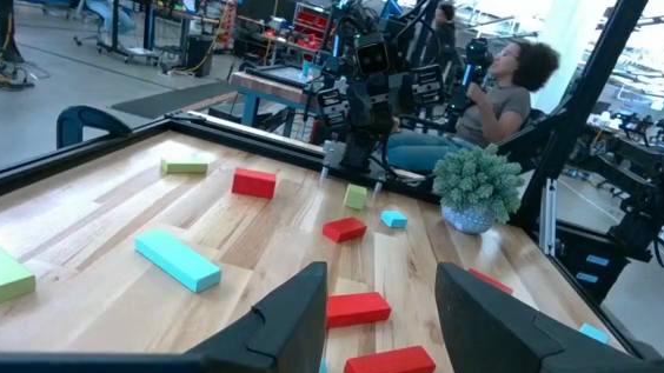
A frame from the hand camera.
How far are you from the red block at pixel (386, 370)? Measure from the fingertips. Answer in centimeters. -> 21.8 cm
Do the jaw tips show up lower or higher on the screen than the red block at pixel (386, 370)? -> higher
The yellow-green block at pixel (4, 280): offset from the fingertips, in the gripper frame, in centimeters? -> 26.7 cm to the left; 8.4 cm down; 14.6 cm forward
